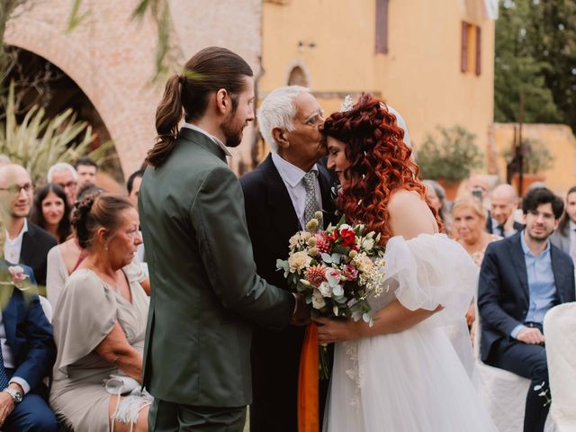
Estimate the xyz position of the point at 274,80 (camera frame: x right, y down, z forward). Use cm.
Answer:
(-27, -284, 1844)

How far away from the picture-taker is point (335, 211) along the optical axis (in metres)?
3.98

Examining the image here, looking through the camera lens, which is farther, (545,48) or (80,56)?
(545,48)

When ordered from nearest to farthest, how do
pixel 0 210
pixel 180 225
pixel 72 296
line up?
pixel 0 210 → pixel 180 225 → pixel 72 296

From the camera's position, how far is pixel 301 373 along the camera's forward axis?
3721mm

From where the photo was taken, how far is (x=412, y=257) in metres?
3.53

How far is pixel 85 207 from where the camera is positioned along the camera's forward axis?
4.75 m

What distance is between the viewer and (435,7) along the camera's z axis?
2523 cm

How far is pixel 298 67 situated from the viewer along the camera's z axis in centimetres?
1934

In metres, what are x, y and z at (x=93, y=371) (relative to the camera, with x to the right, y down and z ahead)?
(-1.03, 0.82, 4.64)

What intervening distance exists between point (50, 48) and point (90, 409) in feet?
41.5

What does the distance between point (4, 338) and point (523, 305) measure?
3613 mm

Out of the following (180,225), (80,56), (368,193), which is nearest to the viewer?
(180,225)

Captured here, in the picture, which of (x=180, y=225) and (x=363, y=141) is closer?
(x=180, y=225)

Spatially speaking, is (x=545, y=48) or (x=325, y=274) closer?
(x=325, y=274)

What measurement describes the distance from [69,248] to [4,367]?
137cm

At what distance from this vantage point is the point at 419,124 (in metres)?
24.6

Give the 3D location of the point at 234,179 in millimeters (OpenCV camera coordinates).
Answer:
(-190, -129, 3113)

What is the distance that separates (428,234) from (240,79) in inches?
40.6

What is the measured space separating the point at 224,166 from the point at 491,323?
373cm

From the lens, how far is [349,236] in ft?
11.4

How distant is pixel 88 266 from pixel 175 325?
1680mm

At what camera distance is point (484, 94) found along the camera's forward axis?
29.0 meters
